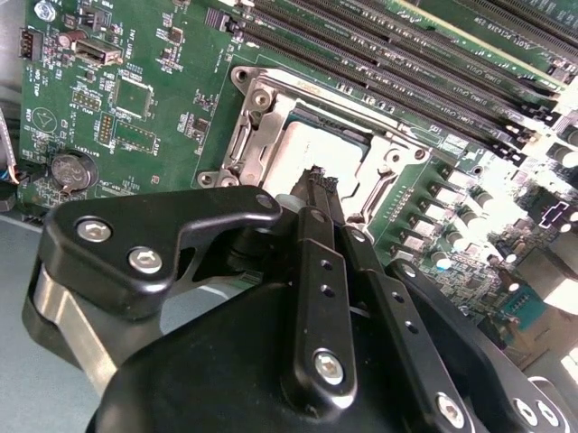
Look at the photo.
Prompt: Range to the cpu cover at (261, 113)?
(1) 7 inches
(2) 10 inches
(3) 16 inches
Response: 1

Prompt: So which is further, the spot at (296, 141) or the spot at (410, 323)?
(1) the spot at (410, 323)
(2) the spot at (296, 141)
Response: 2

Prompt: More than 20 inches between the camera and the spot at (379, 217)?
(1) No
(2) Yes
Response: 1

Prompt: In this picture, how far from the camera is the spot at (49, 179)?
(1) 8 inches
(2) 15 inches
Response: 1

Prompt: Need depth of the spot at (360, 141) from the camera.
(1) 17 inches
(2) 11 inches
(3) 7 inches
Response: 3

